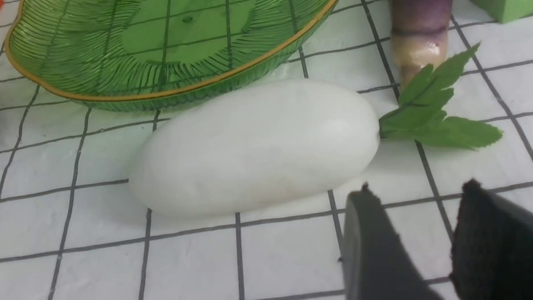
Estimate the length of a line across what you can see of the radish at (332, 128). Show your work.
Actual size ≈ 15.5 cm
Endpoints: (130, 177), (447, 101)
Apparent size = √((447 − 130)² + (177 − 101)²) = 326 px
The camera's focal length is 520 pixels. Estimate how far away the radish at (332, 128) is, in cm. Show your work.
Depth = focal length × actual size / apparent size = 520 × 15.5 / 326 = 24.7 cm
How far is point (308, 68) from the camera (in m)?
0.323
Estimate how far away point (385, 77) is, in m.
0.301
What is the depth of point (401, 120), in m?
0.248
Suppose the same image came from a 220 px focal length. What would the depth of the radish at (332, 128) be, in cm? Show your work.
Depth = focal length × actual size / apparent size = 220 × 15.5 / 326 = 10.5 cm
